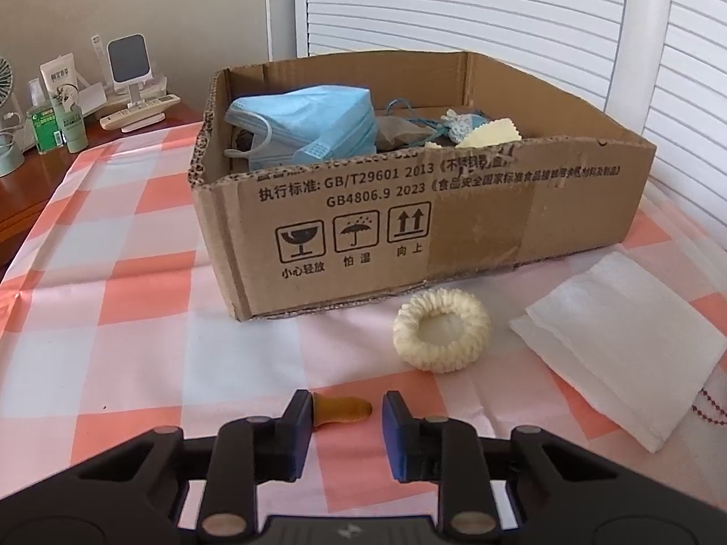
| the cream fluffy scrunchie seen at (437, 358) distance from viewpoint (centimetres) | 18 |
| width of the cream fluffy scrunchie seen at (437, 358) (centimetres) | 4 |
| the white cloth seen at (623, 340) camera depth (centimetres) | 18 |
